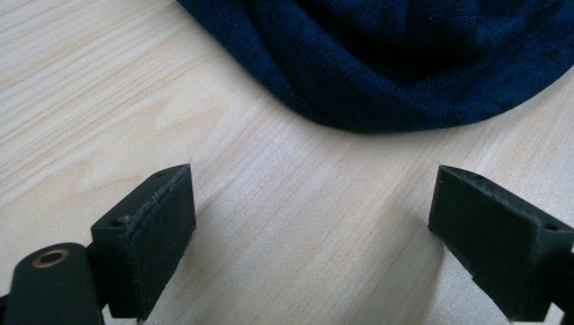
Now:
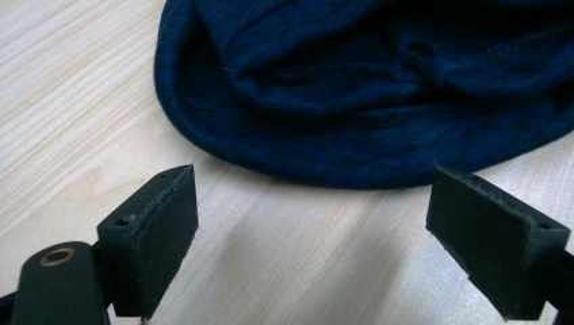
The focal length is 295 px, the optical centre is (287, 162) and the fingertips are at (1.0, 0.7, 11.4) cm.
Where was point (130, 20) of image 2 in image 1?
[139, 3]
